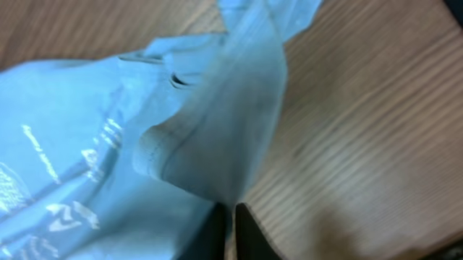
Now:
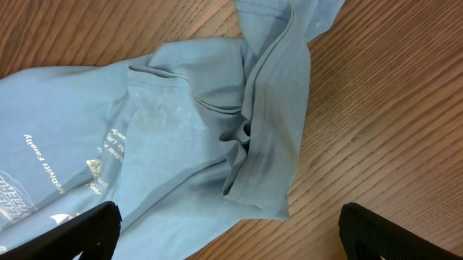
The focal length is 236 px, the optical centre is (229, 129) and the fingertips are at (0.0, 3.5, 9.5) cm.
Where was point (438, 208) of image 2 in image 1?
[413, 194]
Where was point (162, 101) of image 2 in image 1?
[150, 87]
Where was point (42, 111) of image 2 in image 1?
[41, 102]
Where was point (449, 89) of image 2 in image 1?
[417, 82]
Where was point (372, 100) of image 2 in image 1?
[349, 92]
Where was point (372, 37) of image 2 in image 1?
[347, 34]
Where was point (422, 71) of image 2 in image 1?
[393, 66]
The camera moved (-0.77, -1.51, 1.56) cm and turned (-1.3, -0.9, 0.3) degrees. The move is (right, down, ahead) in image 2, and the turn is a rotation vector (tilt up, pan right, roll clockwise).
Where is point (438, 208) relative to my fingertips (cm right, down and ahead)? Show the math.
In image 1: (413, 194)
Lens distortion: small
Without the rotation = (413, 194) rotated by (1.3, 0.9, -0.3) degrees = (418, 188)
Disparity in x = 418 − 438 = -20 px
Pixels from centre = 418 − 229 = 189 px
Depth = (focal length × move right − pixels from centre × move ahead) ÷ disparity = (236 × (-0.77) − 189 × 1.56) ÷ (-20) = (-181.72 − 294.84) ÷ (-20) = -476.56 ÷ (-20) = 23.8 cm
Right of the camera ≈ 21.4 cm
Down from the camera ≈ 8.2 cm
From the fingertips = (right, down, depth) − fingertips = (21.4, 8.2, 23.8) − (0.0, 3.5, 9.5) = (21.4, 4.7, 14.3) cm
Would the fingertips close on that exact spot? no
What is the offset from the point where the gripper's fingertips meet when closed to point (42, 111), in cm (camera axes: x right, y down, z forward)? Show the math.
In image 1: (41, 102)
Lens distortion: small
Without the rotation = (41, 102) rotated by (1.3, 0.9, -0.3) degrees = (46, 98)
Disparity in y = 98 − 111 = -13 px
Pixels from centre = 98 − 129 = -31 px
Depth = (focal length × move down − pixels from centre × move ahead) ÷ disparity = (236 × (-1.51) − (-31) × 1.56) ÷ (-13) = (-356.36 − (-48.36)) ÷ (-13) = -308 ÷ (-13) = 23.7 cm
Right of the camera ≈ -19.1 cm
Down from the camera ≈ -1.8 cm
From the fingertips = (right, down, depth) − fingertips = (-19.1, -1.8, 23.7) − (0.0, 3.5, 9.5) = (-19.1, -5.3, 14.2) cm
Would the fingertips close on that exact spot? no
